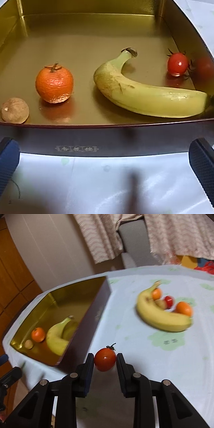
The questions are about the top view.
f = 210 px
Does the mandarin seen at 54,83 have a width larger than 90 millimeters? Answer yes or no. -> no
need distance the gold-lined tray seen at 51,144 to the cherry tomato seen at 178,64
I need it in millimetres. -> 170 millimeters
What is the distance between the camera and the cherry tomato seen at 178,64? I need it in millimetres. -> 241 millimeters
